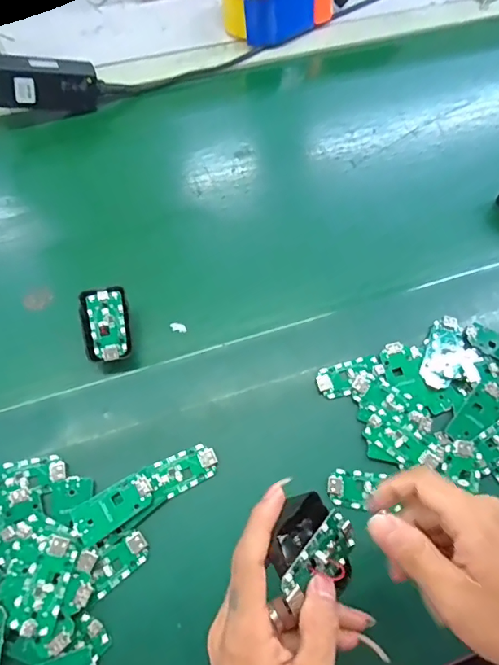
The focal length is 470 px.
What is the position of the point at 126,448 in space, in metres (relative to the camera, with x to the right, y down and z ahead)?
(-0.106, 0.100, 0.405)

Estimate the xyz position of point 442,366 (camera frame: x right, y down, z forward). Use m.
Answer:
(0.180, 0.032, 0.432)

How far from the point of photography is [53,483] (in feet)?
1.270

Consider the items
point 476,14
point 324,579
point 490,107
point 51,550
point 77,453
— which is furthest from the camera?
point 476,14

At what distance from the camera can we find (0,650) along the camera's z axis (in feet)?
1.093

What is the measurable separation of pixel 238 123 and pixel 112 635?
0.679 m

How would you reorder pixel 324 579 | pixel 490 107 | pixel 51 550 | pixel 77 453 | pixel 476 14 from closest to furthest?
pixel 324 579 < pixel 51 550 < pixel 77 453 < pixel 490 107 < pixel 476 14

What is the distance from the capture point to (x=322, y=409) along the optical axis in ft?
1.386

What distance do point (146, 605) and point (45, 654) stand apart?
0.074 meters

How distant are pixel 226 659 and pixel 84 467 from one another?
0.675ft

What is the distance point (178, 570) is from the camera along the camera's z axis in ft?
1.219

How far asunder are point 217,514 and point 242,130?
59.1cm

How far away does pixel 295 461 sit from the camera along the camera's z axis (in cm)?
40.4

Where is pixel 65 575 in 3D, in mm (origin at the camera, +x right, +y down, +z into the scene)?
(-138, 183, 353)

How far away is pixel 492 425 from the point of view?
1.338 ft

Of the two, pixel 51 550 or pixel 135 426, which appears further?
pixel 135 426

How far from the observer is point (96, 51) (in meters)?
0.665

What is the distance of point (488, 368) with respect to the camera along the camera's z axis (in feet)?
1.428

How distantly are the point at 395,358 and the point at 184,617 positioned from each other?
28.1cm

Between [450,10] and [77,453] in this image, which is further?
[450,10]

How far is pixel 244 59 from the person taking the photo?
650mm

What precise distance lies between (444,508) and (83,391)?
311 mm

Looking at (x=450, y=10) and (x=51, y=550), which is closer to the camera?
(x=51, y=550)
